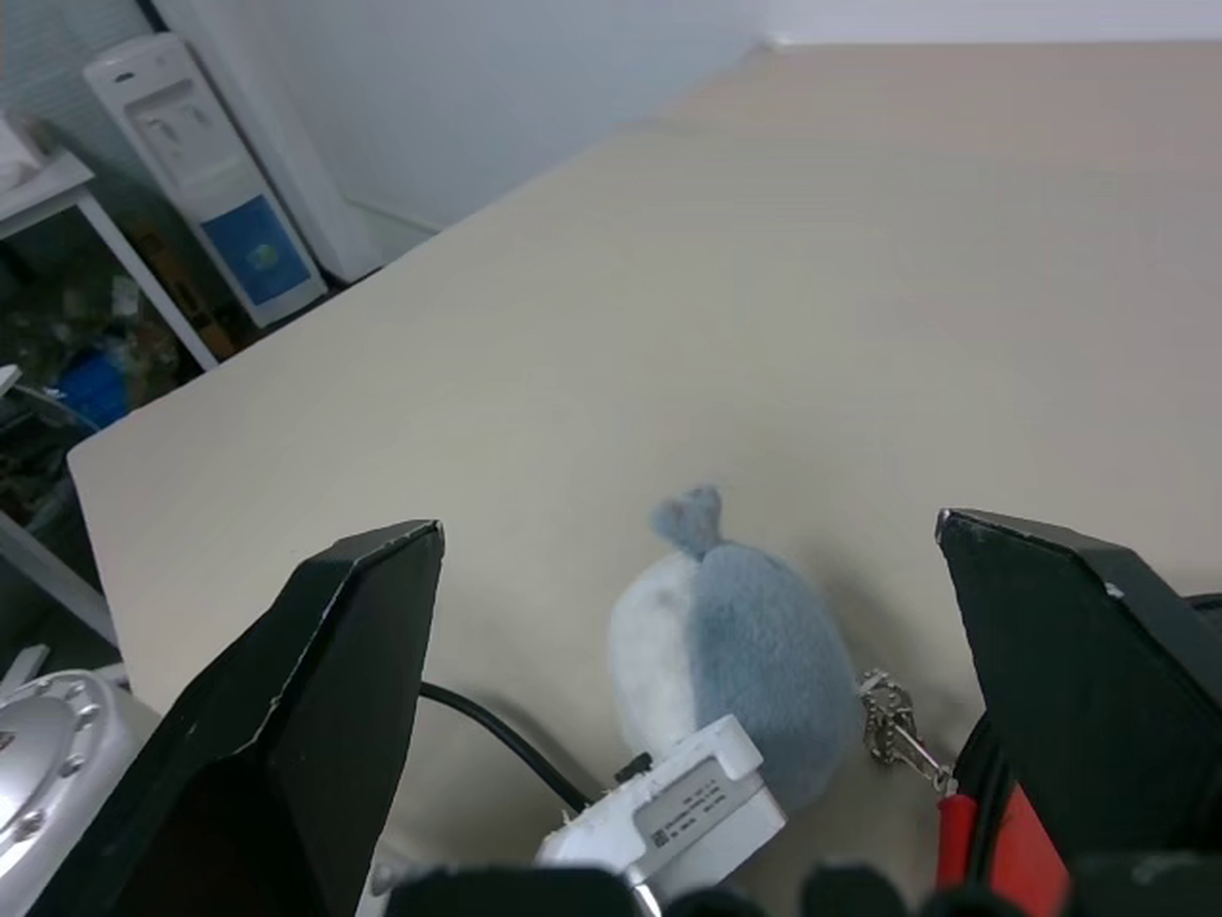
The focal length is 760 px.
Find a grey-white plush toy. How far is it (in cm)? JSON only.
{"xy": [736, 658], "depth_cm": 18.7}
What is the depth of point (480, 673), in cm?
29.1
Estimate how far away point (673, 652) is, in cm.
19.4
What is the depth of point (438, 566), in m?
0.10
